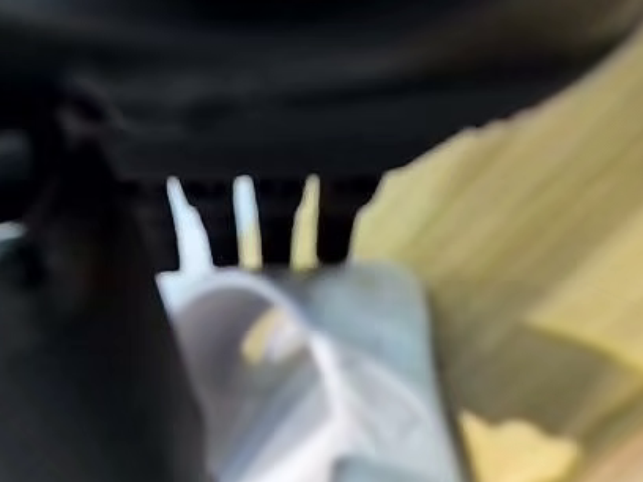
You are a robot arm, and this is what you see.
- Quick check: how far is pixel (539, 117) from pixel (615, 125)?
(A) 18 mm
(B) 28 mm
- B
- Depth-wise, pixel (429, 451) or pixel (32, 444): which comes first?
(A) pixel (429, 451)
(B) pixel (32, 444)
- B
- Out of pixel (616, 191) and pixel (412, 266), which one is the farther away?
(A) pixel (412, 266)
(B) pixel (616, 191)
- A
